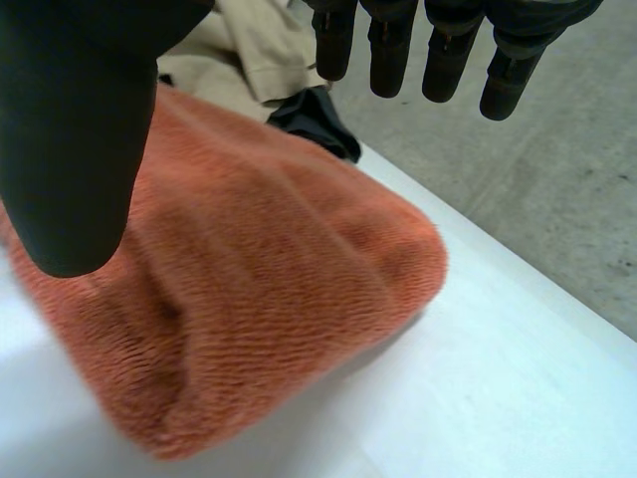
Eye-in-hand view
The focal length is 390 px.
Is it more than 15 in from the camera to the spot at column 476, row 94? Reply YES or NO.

YES

